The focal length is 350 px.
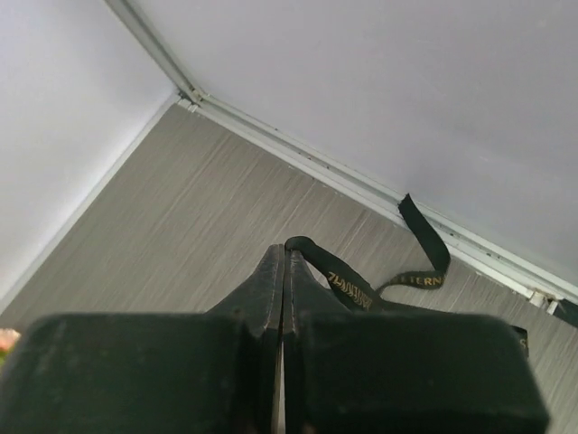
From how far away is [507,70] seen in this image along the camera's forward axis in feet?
0.735

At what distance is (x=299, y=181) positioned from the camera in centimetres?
50.4

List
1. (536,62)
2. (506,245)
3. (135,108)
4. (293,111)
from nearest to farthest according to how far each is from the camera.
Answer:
(536,62), (506,245), (293,111), (135,108)

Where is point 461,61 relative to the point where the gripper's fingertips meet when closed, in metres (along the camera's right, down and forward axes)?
(0.120, -0.124, 0.091)

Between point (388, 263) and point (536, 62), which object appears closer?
point (536, 62)

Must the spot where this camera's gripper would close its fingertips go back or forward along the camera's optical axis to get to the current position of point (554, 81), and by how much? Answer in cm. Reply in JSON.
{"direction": "forward", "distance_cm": 6.2}

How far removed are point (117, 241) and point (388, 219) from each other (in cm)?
41.6

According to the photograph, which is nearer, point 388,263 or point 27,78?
point 388,263

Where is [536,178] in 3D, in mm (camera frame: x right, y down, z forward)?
(205, -32, 293)

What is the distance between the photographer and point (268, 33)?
1.159 ft

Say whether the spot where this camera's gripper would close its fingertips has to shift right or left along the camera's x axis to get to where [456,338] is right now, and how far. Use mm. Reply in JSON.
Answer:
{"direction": "right", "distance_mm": 18}

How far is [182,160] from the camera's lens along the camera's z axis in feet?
1.911

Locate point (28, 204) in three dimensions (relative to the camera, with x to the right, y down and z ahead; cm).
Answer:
(-42.3, -1.9, 56.5)

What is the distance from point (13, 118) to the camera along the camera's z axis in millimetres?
493

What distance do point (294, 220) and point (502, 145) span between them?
26.7cm

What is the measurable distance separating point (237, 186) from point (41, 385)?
1.668 ft

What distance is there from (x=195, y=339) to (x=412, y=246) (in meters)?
0.425

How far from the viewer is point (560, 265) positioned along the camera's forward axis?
1.235 ft

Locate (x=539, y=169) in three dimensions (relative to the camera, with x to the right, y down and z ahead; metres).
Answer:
(0.200, -0.038, 0.281)

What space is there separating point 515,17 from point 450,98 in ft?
0.277

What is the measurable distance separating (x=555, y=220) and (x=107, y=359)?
0.391 m

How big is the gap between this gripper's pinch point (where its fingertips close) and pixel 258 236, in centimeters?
34.4

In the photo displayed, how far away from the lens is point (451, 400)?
0.097 feet

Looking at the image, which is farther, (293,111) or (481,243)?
(293,111)

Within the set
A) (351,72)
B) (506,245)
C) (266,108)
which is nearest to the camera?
(351,72)

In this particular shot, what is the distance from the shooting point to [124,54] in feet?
1.852

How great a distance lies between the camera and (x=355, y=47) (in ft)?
0.963
